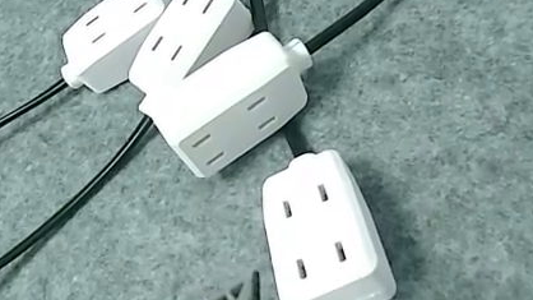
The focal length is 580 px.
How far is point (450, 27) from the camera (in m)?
0.19
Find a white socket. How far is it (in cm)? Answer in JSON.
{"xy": [327, 238], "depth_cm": 15.4}
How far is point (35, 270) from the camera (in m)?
0.21
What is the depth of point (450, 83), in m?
0.18
